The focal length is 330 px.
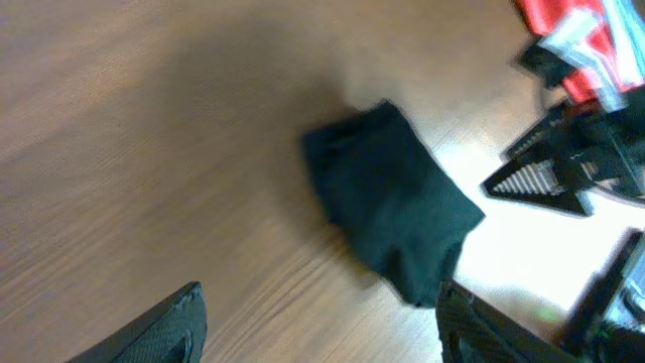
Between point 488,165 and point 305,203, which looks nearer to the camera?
point 305,203

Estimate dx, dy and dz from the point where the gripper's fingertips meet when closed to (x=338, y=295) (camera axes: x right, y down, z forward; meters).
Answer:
(0.017, 0.091, 0.262)

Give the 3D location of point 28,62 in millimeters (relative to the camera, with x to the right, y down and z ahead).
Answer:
(-260, -106, 286)

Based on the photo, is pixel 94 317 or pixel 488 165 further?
pixel 488 165

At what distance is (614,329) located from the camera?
433mm

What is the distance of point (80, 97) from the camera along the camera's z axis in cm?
29.6

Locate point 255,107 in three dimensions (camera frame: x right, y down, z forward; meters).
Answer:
(-0.072, -0.079, 0.346)

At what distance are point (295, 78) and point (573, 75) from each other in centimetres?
25.2

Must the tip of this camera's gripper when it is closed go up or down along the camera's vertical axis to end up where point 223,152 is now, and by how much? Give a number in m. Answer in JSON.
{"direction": "up", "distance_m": 0.063}

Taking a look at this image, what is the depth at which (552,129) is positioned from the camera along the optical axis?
0.791ft

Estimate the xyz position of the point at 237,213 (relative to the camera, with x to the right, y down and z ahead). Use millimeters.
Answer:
(-87, 32, 331)

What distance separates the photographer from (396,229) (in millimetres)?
340

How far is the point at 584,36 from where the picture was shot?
0.24 m

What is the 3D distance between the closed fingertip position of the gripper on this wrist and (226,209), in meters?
0.25

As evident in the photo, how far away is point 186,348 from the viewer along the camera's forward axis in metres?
0.08

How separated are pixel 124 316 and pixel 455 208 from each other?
34.1 centimetres

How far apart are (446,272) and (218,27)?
372mm

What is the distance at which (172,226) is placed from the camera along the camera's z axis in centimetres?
31.1

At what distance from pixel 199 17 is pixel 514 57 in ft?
1.40

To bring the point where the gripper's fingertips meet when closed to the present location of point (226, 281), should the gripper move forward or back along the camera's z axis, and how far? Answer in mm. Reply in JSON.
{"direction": "forward", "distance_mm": 227}

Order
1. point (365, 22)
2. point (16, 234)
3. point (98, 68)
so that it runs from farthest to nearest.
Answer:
point (365, 22) > point (98, 68) > point (16, 234)

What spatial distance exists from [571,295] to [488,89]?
321 millimetres

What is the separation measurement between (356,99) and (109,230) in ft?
0.94

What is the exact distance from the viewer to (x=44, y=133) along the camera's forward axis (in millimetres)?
285

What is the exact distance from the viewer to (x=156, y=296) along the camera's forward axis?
0.30m

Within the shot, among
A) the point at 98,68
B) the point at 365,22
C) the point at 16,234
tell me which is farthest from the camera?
the point at 365,22
